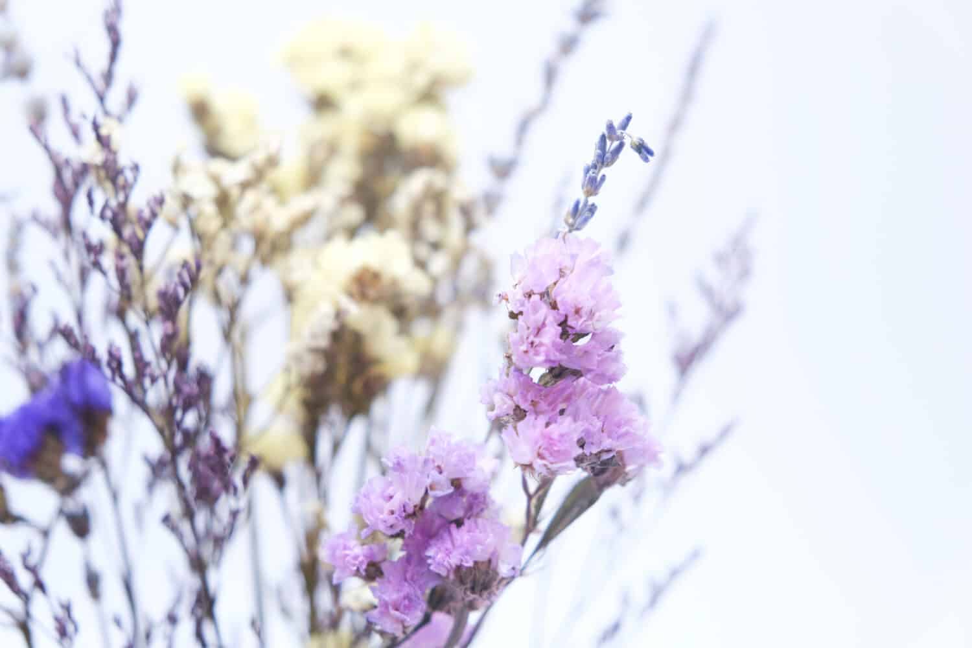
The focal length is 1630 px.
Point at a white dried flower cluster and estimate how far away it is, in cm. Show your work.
Location: (342, 219)
Edges: (303, 455), (350, 24)
Apparent size = √((350 − 303)² + (455 − 24)²) = 434 px
Physical size ≈ 11.3 cm
Depth = focal length × physical size / apparent size = 1630 × 11.3 / 434 = 42.4 cm
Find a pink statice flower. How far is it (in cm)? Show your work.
Location: (567, 368)
Edges: (549, 238), (582, 469)
Apparent size = √((582 − 549)² + (469 − 238)²) = 233 px
Physical size ≈ 4.1 cm
Depth = focal length × physical size / apparent size = 1630 × 4.1 / 233 = 28.7 cm
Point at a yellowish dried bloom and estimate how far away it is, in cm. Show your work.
Location: (223, 116)
Edges: (188, 76), (252, 150)
Apparent size = √((252 − 188)² + (150 − 76)²) = 98 px
Physical size ≈ 2.7 cm
Depth = focal length × physical size / apparent size = 1630 × 2.7 / 98 = 44.9 cm
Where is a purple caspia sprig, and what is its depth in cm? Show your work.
Location: (429, 537)
Edges: (394, 634), (462, 442)
Apparent size = √((462 − 394)² + (634 − 442)²) = 204 px
Physical size ≈ 3.7 cm
Depth = focal length × physical size / apparent size = 1630 × 3.7 / 204 = 29.6 cm
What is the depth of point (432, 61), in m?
0.450
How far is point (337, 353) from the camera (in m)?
0.378
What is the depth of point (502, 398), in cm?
28.7
